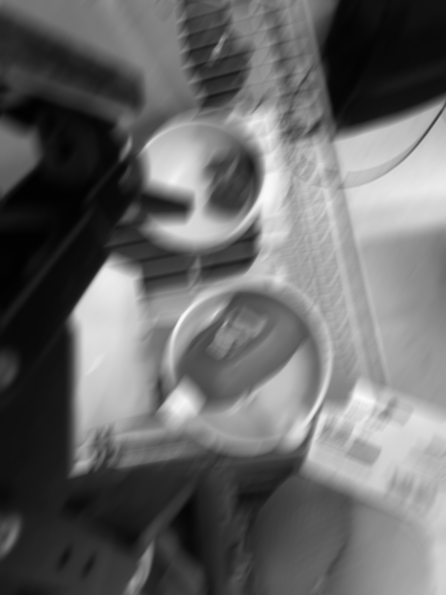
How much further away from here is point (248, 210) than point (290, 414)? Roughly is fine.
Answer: About 7 cm.
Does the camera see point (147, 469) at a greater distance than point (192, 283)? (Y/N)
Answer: N.
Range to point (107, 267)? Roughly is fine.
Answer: About 38 cm.
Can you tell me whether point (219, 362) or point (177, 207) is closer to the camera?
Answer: Point (177, 207).
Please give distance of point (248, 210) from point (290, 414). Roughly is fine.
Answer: About 18 cm.
